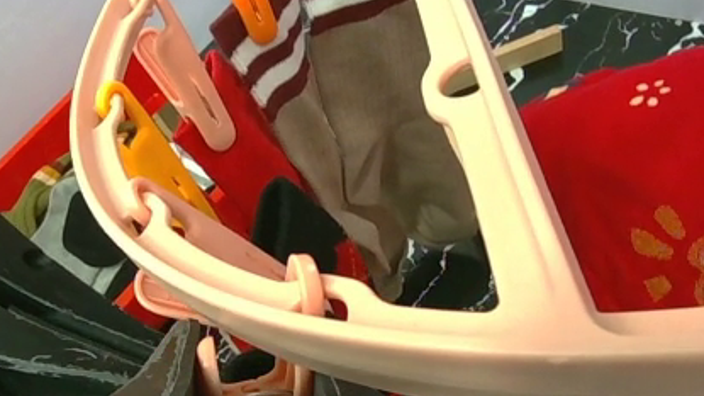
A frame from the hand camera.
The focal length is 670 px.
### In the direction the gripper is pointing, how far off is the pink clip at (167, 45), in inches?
Moving straight along its axis, the tool tip reaches the level of the pink clip at (167, 45) after 5.1 inches.

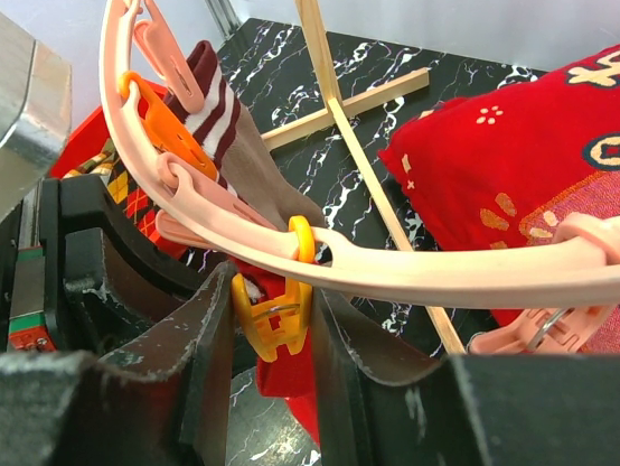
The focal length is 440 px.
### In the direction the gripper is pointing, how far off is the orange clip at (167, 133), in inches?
Moving straight along its axis, the tool tip reaches the level of the orange clip at (167, 133) after 2.5 inches.

